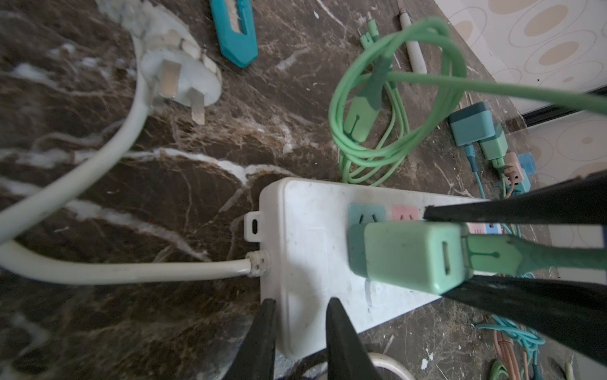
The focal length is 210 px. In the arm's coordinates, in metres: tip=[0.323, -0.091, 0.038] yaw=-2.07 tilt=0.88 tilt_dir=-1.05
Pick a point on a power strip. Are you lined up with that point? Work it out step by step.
Power strip: pixel (304, 217)
Where the gripper would land if lowered straight down: (297, 312)
Gap right in the picture ~ 0.004 m
Gap up in the picture ~ 0.040 m
Picture right, in the arm's axes = (cos(yaw), sin(yaw)) = (cos(-2.07), sin(-2.07)) = (-0.479, -0.878)
Picture up, in the arm's axes = (-sin(yaw), cos(yaw)) = (0.878, -0.479)
Move = gap right * picture right + gap up * picture up = 0.004 * (-0.479, -0.878) + 0.040 * (0.878, -0.479) = (0.033, -0.023) m
Goal = tip + move = (0.323, -0.091) + (0.033, -0.023) = (0.356, -0.114) m
Distance to move = sqrt(0.033**2 + (-0.023)**2) = 0.040 m
Lined up (within 0.02 m)? 0.040 >= 0.02, so no
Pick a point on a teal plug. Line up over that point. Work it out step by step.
Teal plug: pixel (409, 255)
Where the gripper would land if lowered straight down: (297, 312)
Gap right in the picture ~ 0.032 m
Gap up in the picture ~ 0.022 m
Picture right, in the arm's axes = (cos(yaw), sin(yaw)) = (cos(-2.07), sin(-2.07)) = (-0.479, -0.878)
Picture up, in the arm's axes = (-sin(yaw), cos(yaw)) = (0.878, -0.479)
Move = gap right * picture right + gap up * picture up = 0.032 * (-0.479, -0.878) + 0.022 * (0.878, -0.479) = (0.004, -0.039) m
Goal = tip + move = (0.323, -0.091) + (0.004, -0.039) = (0.327, -0.130) m
Distance to move = sqrt(0.004**2 + (-0.039)**2) = 0.039 m
Lined up already (within 0.02 m)? 0.039 >= 0.02, so no
